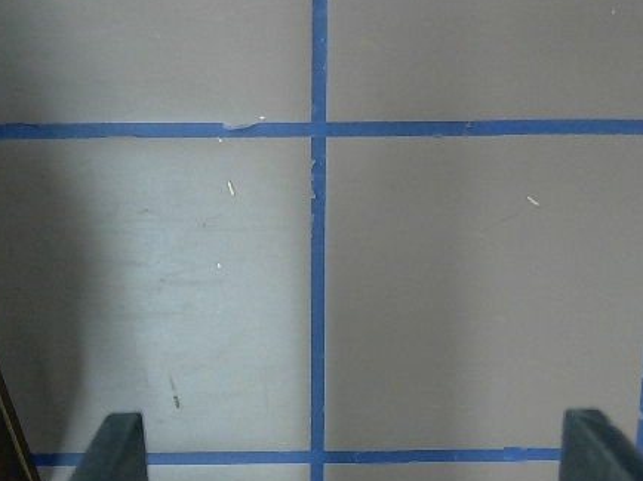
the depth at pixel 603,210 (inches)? around 18.7in
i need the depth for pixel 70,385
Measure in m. around 0.483m
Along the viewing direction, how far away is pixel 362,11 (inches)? around 17.6in
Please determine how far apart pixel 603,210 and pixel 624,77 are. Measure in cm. around 8.8cm
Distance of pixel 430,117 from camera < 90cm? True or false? true
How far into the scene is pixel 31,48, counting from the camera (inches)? around 17.4in
